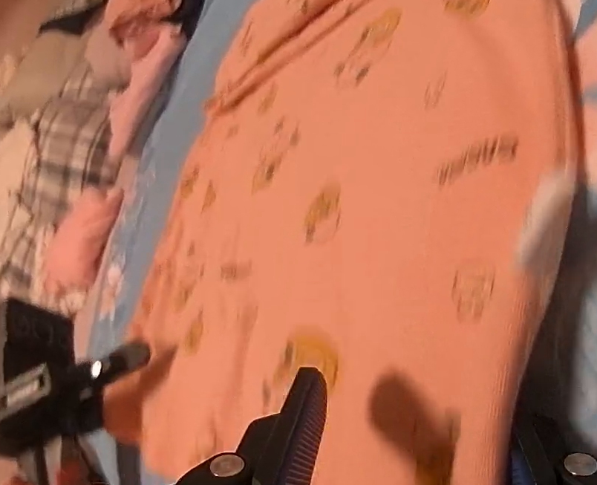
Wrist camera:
- the spot at 178,388 camera depth (mm): 232
- the orange garment seen at 386,140 to the spot at 178,388 straight line (mm): 169
- Distance (the spot at 558,125, the spot at 39,457) (mm): 359
- point-to-point distance the spot at 543,38–the spot at 193,47 (mm): 669
